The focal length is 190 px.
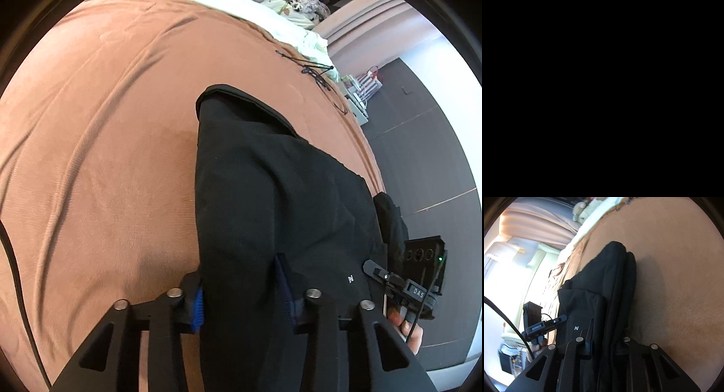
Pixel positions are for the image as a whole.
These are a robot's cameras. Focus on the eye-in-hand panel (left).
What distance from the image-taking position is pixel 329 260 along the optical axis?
0.563 feet

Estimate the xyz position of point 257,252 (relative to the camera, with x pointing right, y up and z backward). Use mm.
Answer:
(9, -26, -106)

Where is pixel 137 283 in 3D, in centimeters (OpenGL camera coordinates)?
(-6.6, -4.7, -9.5)

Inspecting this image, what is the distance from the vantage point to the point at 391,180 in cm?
110.7

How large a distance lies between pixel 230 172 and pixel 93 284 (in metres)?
0.114

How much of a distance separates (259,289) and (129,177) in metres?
0.113

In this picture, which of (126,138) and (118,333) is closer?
(118,333)

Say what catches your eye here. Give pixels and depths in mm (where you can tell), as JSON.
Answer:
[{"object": "brown bedspread", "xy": [105, 168], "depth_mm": 102}, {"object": "black garment", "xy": [265, 187]}, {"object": "thin black cord", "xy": [317, 71]}]

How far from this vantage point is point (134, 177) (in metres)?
0.111

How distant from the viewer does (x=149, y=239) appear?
10.7 cm

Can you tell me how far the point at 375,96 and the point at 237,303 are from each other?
6.279ft

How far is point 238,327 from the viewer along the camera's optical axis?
0.305 feet

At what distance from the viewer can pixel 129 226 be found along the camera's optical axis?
10.2 centimetres

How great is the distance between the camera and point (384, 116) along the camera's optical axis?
1.094 m

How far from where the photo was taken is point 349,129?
0.468m

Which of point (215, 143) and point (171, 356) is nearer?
point (171, 356)

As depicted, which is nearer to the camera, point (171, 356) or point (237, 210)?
point (171, 356)

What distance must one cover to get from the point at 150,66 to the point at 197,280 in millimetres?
215
